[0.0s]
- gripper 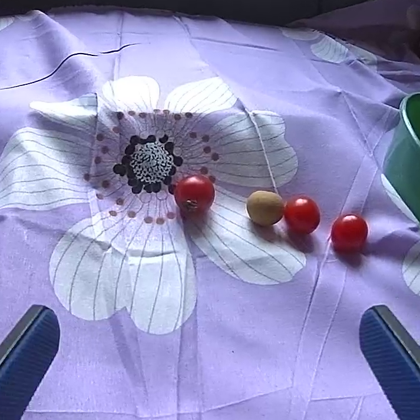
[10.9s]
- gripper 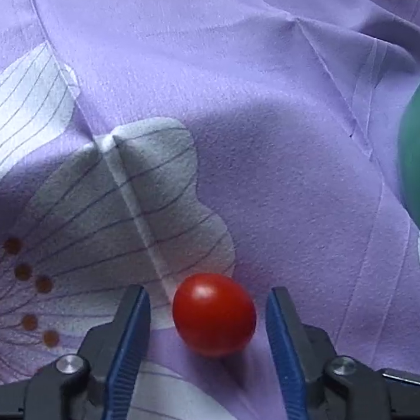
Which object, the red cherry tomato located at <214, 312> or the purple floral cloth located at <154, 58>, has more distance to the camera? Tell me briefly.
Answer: That's the purple floral cloth.
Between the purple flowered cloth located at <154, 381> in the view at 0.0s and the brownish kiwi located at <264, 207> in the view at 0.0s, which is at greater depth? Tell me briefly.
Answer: The brownish kiwi is deeper.
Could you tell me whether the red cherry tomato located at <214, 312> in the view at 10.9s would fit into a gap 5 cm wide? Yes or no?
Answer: Yes.
